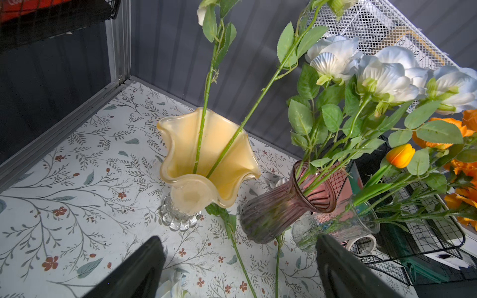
<question>Seen from the camera, does reaching the yellow vase at (196, 190) from its left put the hand between the orange tulip at (400, 155) and the yellow vase at (196, 190)?</question>
<answer>no</answer>
<question>If the gripper swept sideways toward the yellow vase at (196, 190), which of its sides, left or right, would the gripper reach first, as seen from the camera?</question>
<answer>right</answer>
<question>If an editor dragged the two together until they overlapped, respecting occlusion by depth, which of the orange tulip at (400, 155) or the yellow vase at (196, 190) would get covered?</question>
<answer>the orange tulip</answer>
